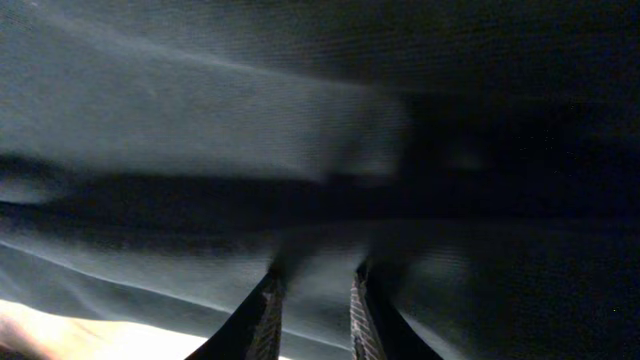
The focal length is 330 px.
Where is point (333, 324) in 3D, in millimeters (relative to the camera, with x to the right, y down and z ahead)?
(6, 51, 113)

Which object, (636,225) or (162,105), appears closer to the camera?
(636,225)

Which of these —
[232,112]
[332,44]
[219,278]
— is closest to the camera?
[332,44]

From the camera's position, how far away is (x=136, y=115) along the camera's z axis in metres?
0.11

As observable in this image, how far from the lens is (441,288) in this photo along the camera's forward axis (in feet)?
0.32

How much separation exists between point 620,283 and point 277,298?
0.09 m

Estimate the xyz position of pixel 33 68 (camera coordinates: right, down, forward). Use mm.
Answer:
(-95, -37, 107)

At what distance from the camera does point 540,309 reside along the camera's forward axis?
0.09m

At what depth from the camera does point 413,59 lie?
0.07m

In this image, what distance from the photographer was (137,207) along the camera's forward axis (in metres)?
0.12

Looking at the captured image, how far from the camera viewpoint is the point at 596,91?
6.4 cm

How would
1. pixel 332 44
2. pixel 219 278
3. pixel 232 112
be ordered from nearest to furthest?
pixel 332 44, pixel 232 112, pixel 219 278

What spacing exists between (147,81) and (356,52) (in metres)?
0.07

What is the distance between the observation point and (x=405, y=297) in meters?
0.10

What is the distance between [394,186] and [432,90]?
0.03 m

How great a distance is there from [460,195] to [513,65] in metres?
0.03

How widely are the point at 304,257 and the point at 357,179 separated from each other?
0.108 feet

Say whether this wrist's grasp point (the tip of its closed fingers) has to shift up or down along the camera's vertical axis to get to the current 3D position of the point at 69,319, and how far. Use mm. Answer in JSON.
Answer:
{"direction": "down", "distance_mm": 74}

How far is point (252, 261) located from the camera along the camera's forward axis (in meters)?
0.11

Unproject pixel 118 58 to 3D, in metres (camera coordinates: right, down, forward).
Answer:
(-0.059, -0.036, 0.096)

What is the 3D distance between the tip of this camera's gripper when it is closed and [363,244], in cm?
2.1

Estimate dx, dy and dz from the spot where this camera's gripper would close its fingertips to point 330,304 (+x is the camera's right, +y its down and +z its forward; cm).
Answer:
(0.5, 0.8, 1.6)

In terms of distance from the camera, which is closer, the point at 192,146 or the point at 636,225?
the point at 636,225

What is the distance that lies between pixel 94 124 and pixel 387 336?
0.382 ft

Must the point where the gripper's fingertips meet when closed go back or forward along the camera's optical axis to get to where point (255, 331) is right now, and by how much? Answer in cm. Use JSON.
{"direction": "back", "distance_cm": 2.7}

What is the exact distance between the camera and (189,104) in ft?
0.32
